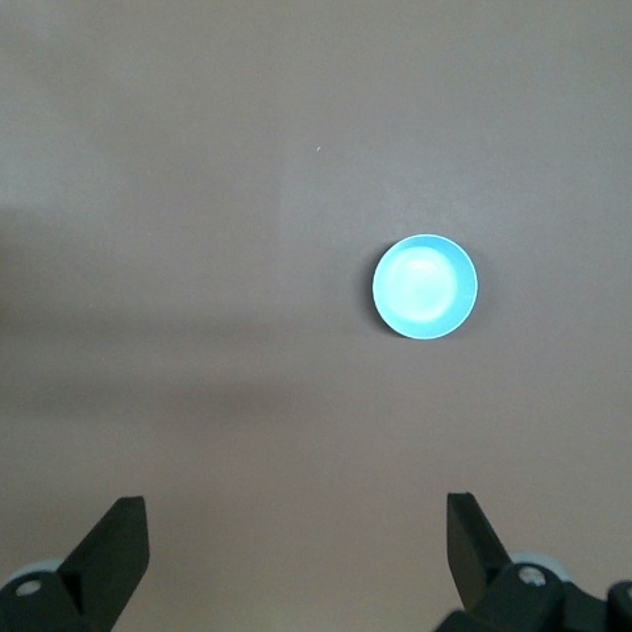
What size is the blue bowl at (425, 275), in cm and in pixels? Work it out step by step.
True span ≈ 12.4 cm
Edges: (425, 235), (425, 339)
Span in the image = 339 - 235 = 104 px
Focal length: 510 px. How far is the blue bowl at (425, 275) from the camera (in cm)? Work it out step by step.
Distance from the camera = focal length × true span / span in the image = 510 × 12.4 / 104 = 60.8 cm
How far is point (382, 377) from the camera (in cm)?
64.1
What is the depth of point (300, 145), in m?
0.607
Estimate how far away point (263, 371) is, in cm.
63.8
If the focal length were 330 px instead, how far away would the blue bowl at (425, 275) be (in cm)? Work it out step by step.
Distance from the camera = focal length × true span / span in the image = 330 × 12.4 / 104 = 39.3 cm
